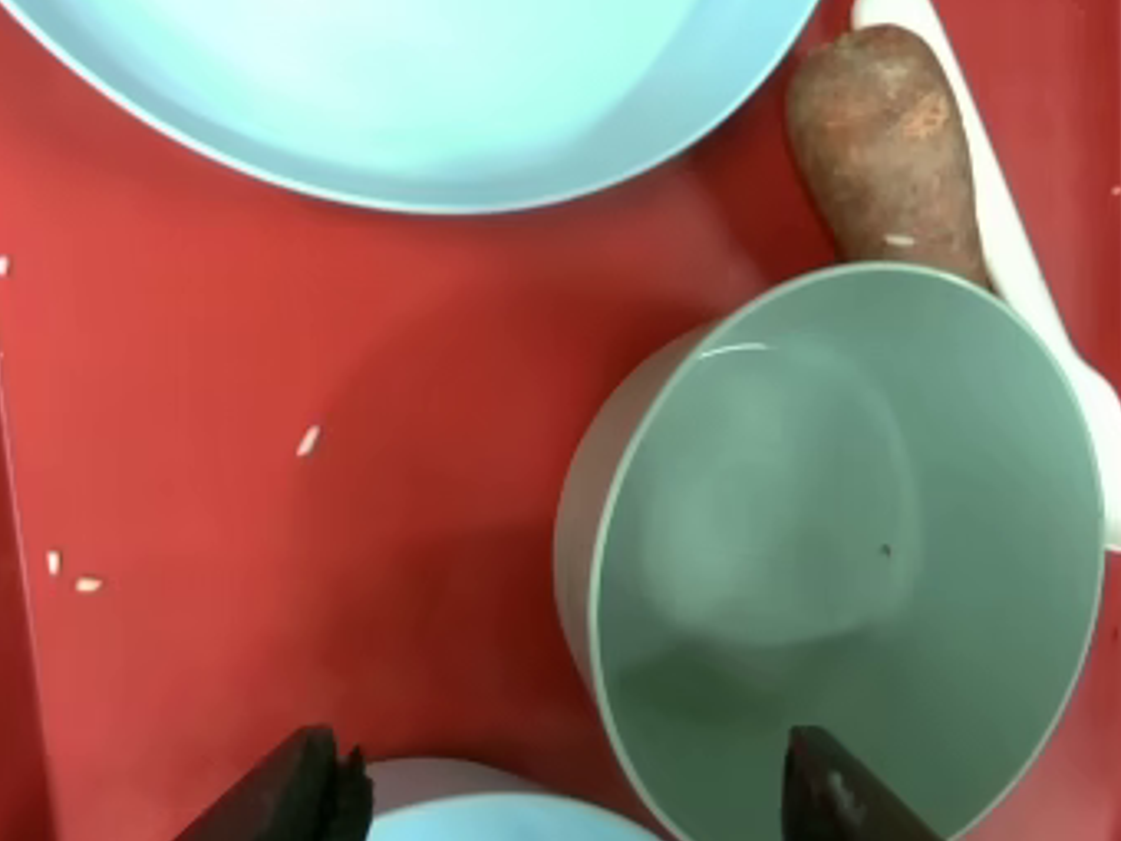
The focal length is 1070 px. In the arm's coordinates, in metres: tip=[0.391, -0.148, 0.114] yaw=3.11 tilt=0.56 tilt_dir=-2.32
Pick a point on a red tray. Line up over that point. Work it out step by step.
Red tray: pixel (341, 466)
Going straight down, the gripper lands at: (327, 545)
Error right in the image ≈ 0.002 m
Error up in the image ≈ 0.016 m
Image right, in the arm's axes = (cos(yaw), sin(yaw)) = (cos(3.11), sin(3.11)) = (-1.000, 0.032)
Image up, in the arm's axes = (-sin(yaw), cos(yaw)) = (-0.032, -1.000)
Move = error right × image right + error up × image up = 0.002 × (-1.000, 0.032) + 0.016 × (-0.032, -1.000) = (-0.003, -0.016) m
Target = tip + move = (0.391, -0.148) + (-0.003, -0.016) = (0.388, -0.164) m
Distance to move = √((-0.003)² + (-0.016)²) = 0.016 m
Lined up before the move (within 0.02 m)? 0.016 < 0.02, so yes
